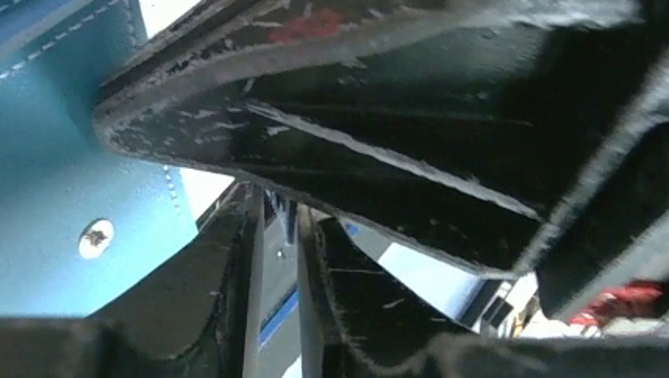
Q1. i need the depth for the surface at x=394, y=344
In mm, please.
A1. 72 mm.

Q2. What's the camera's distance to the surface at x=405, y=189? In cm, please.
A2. 12.2 cm.

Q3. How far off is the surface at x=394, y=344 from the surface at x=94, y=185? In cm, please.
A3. 8.4 cm.

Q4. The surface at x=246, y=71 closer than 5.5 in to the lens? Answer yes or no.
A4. Yes.

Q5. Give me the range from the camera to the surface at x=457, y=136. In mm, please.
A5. 104 mm.

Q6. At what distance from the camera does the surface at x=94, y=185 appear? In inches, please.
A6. 5.3 in.

